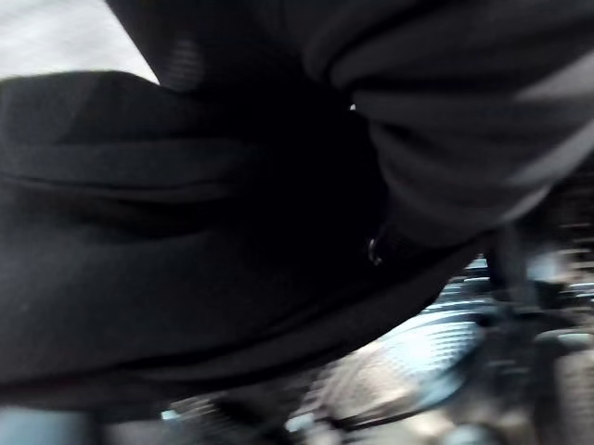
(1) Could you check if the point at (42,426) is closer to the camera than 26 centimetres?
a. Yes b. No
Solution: a
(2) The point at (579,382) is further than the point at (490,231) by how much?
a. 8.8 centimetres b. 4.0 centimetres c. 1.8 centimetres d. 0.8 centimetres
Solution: a
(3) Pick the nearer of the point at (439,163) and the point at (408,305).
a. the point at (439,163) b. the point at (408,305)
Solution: a
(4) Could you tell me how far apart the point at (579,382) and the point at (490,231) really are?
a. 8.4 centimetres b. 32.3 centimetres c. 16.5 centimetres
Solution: c
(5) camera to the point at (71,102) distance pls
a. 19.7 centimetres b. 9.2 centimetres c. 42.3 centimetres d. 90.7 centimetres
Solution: b
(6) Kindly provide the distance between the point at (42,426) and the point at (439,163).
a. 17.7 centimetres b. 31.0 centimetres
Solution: a
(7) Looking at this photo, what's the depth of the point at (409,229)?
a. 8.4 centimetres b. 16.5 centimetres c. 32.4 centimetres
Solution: a
